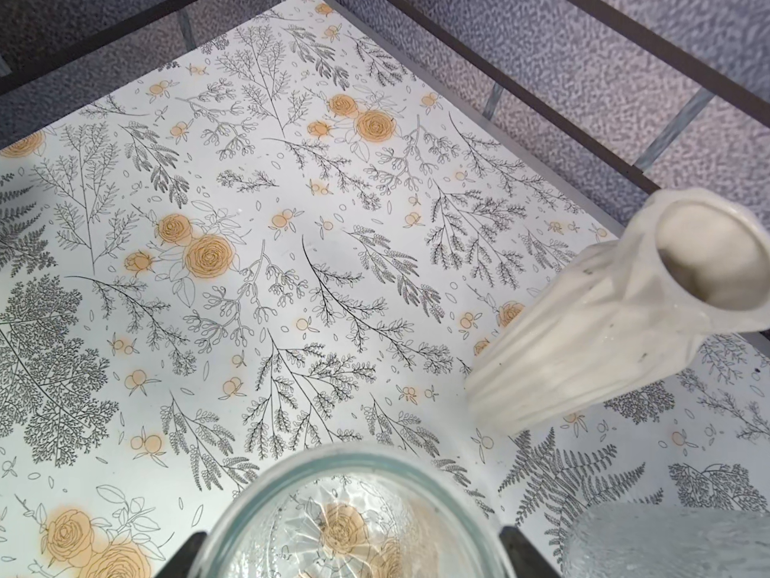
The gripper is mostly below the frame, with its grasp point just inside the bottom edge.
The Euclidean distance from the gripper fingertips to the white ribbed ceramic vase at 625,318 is 12.9 cm.
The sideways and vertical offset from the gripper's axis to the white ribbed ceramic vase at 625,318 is 10.3 cm right and 2.3 cm up.
